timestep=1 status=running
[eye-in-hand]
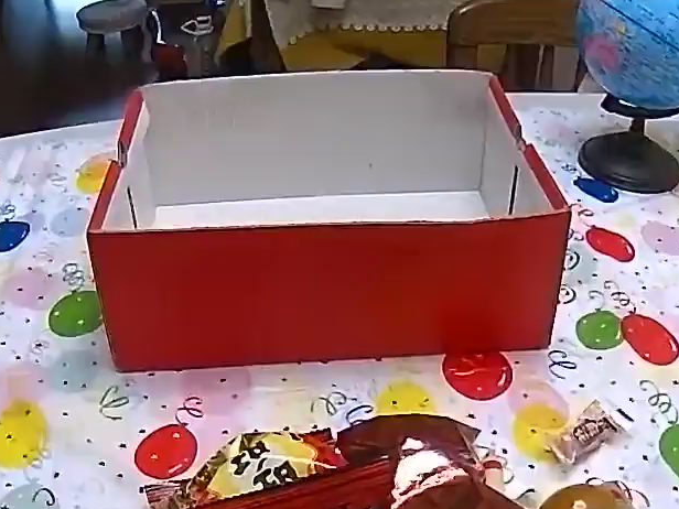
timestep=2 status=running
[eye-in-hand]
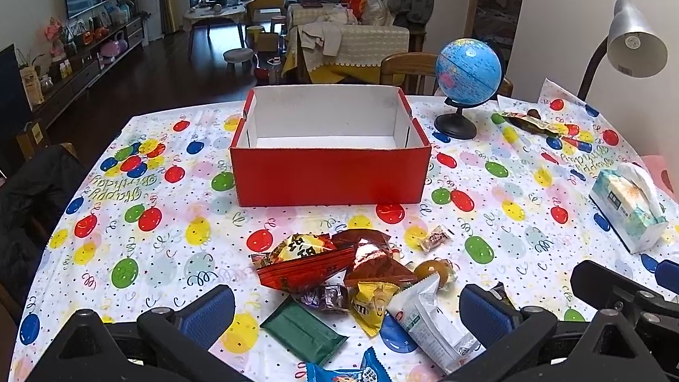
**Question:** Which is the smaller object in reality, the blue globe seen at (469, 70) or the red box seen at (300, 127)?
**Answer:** blue globe

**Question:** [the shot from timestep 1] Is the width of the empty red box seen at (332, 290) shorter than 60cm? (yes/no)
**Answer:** yes

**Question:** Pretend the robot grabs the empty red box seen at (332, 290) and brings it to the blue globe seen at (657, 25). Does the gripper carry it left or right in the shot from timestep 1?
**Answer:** right

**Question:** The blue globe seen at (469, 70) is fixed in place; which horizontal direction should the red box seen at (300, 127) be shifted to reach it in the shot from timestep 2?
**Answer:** right

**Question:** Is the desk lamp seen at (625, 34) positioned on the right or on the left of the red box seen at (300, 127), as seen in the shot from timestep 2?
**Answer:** right

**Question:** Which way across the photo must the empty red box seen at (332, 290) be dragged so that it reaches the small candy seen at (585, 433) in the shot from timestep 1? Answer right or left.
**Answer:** right

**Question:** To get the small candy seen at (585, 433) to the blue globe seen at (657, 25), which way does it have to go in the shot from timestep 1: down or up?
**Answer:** up

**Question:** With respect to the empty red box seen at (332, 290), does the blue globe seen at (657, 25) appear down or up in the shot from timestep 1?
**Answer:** up

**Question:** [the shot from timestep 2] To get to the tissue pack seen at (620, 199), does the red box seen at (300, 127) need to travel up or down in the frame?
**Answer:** down

